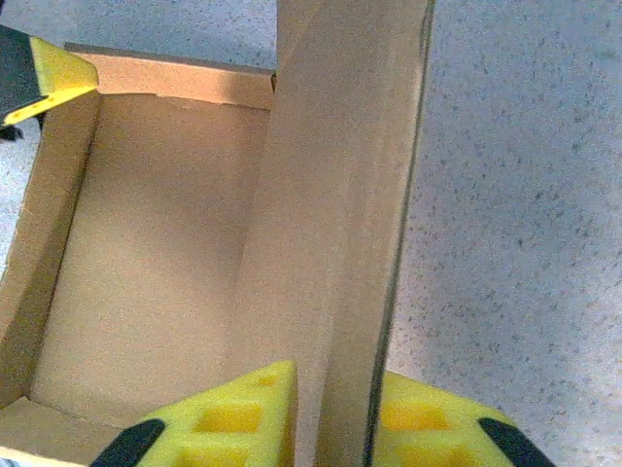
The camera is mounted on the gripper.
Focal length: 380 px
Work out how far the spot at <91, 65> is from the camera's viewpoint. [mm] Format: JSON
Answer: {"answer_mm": 254}
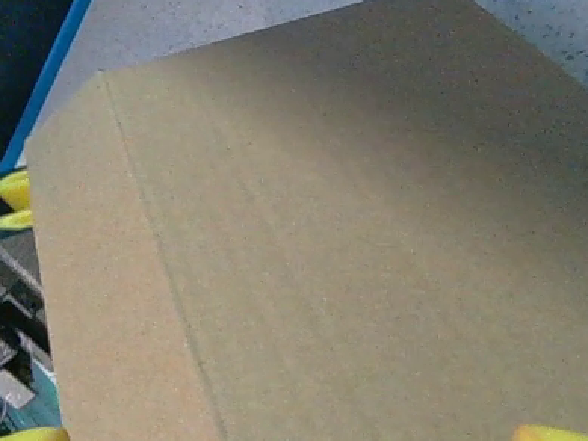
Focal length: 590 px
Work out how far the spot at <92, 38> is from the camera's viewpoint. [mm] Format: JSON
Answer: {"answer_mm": 637}
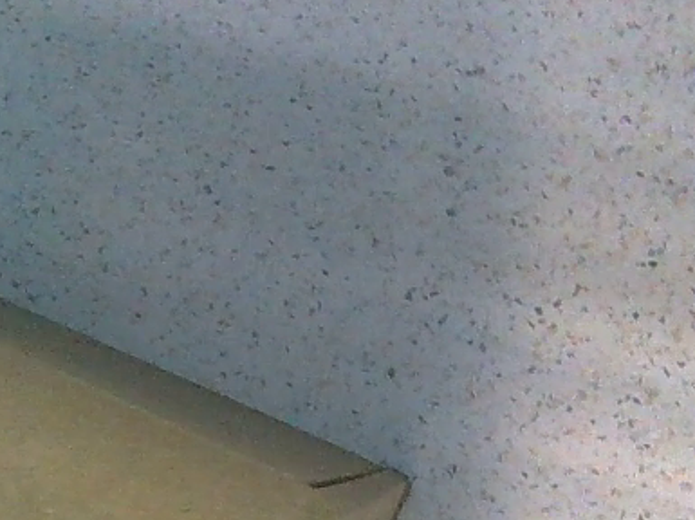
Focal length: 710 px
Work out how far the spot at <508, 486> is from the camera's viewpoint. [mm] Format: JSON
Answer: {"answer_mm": 254}
